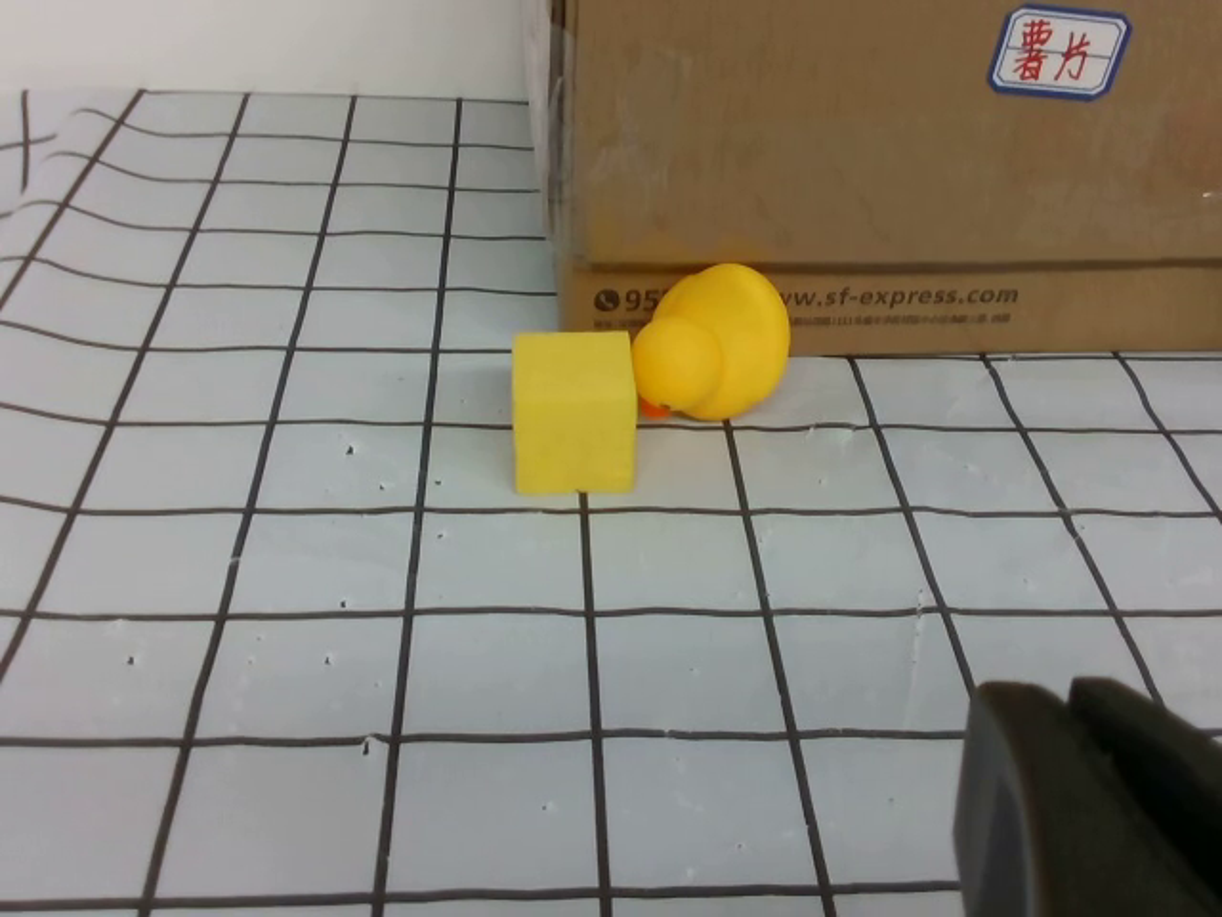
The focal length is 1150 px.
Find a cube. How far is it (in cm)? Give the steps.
Position in the image: (575, 390)
Edges: (574, 333), (574, 491)
Size in the image = 491 - 333 = 158 px
True size ≈ 4.9 cm
Depth = focal length · true size / size in the image = 1150 · 4.9 / 158 = 35.7 cm
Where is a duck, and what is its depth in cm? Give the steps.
Position in the image: (711, 354)
Edges: (632, 342), (789, 342)
Size in the image = 789 - 632 = 157 px
True size ≈ 5.1 cm
Depth = focal length · true size / size in the image = 1150 · 5.1 / 157 = 37.4 cm
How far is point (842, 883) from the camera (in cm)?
26.4
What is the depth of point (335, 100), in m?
0.578
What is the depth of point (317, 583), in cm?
32.8
